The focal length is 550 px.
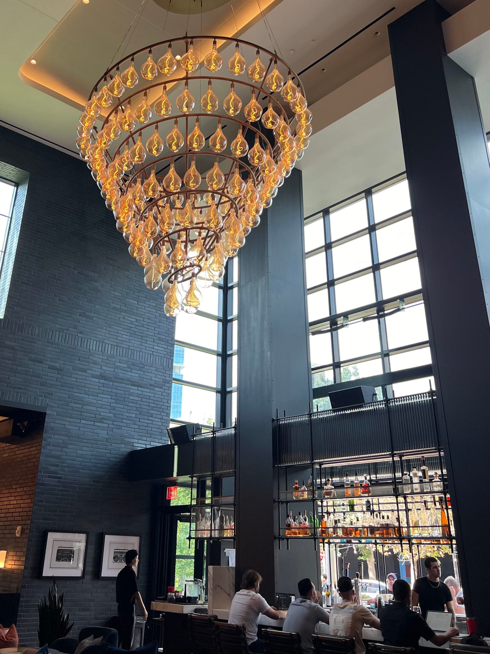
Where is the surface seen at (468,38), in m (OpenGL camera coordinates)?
(2.66, 3.43, -6.52)

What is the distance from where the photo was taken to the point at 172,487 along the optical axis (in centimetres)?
924

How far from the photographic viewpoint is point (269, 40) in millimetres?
7605

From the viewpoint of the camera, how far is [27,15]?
7406 mm

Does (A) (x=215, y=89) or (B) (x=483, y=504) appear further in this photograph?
(A) (x=215, y=89)

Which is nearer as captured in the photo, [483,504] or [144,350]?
[483,504]

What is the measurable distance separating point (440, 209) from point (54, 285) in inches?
245

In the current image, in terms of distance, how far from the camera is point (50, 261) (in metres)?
9.20

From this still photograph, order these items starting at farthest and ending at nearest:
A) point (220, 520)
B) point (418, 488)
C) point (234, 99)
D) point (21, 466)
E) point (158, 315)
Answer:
point (158, 315), point (21, 466), point (220, 520), point (418, 488), point (234, 99)

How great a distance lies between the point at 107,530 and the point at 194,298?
535 centimetres

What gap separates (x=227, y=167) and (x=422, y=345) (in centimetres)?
443

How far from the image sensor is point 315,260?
10516 mm

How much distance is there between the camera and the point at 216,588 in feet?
21.1

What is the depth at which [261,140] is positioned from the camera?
8.88 meters

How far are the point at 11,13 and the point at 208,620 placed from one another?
7.82m

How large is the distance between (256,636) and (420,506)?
79.4 inches

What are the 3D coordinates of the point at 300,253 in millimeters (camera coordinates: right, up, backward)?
(871, 1149, -8562)

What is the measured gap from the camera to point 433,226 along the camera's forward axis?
5965mm

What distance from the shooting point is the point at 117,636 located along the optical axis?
4.86 metres

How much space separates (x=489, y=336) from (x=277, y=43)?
16.9 feet

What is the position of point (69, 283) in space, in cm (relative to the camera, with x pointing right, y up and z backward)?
(-299, 74, -935)

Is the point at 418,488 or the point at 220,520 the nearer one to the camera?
the point at 418,488

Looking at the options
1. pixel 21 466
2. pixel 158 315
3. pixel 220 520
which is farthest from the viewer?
pixel 158 315
